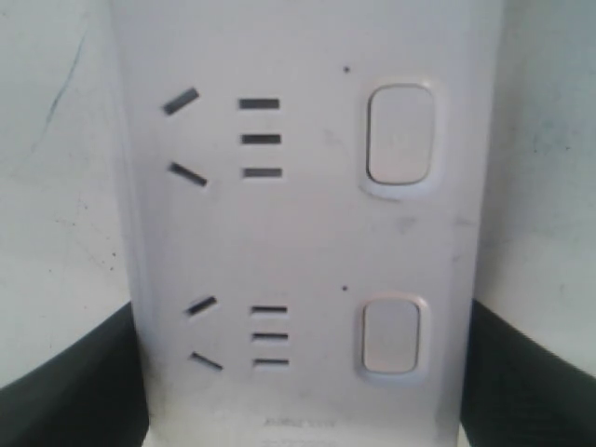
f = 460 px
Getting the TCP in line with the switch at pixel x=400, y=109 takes 0.013 metres right and 0.062 metres up.
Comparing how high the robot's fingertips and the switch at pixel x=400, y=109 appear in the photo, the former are lower.
